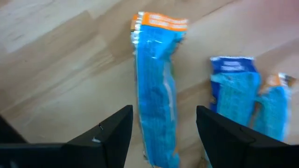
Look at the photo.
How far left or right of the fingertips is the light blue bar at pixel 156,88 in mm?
6 mm to the left.
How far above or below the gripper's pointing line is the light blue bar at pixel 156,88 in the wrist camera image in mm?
20 mm up.
